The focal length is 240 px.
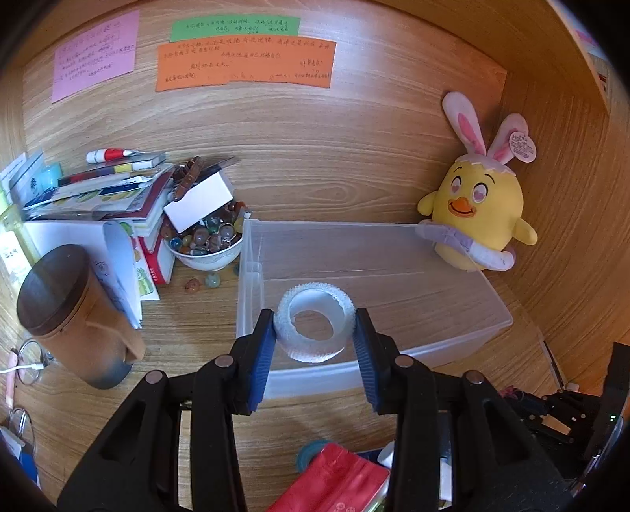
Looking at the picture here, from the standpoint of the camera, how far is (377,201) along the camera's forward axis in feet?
1.22

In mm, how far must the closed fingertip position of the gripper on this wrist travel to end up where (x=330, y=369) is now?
38

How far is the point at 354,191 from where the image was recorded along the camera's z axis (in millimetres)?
351

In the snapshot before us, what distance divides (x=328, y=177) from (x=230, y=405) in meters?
0.31

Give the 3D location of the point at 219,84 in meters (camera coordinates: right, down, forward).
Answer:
(-0.107, -0.191, 0.207)

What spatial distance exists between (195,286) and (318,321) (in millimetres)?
145

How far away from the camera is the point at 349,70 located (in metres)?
0.23

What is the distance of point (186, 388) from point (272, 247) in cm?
20.3

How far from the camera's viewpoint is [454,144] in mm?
326

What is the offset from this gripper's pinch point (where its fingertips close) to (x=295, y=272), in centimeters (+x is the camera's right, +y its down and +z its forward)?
(-2.3, -1.3, 16.1)

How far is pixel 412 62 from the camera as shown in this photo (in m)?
0.23

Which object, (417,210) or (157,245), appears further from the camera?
(417,210)

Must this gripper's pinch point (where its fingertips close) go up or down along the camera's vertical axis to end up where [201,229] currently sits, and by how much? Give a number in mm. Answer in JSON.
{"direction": "up", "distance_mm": 61}

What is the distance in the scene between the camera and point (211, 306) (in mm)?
244

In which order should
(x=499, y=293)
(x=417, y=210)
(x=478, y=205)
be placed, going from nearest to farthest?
(x=478, y=205) → (x=499, y=293) → (x=417, y=210)

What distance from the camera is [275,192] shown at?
319mm

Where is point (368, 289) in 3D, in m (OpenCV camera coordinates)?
(0.066, 0.043, 0.290)

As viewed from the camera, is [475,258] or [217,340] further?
[475,258]

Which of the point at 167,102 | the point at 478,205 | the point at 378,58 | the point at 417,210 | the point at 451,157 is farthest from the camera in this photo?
the point at 417,210

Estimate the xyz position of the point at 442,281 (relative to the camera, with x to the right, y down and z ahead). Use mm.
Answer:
(185, 38, 314)

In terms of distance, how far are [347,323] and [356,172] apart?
272 millimetres

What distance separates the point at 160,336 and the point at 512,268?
0.52 m

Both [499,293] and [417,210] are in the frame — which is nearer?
[499,293]

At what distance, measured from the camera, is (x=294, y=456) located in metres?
0.14

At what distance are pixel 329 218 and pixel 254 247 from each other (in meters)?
0.15

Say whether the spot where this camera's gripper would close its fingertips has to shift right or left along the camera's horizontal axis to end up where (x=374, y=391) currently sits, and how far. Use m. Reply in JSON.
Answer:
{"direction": "right", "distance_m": 0.020}

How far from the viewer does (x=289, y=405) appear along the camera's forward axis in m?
0.18
